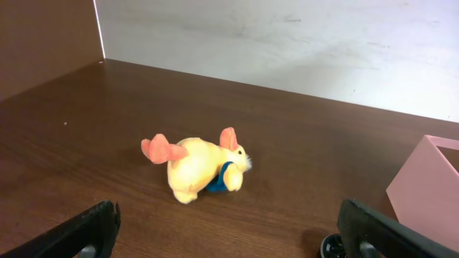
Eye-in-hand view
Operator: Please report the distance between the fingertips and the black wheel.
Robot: 19.5 cm
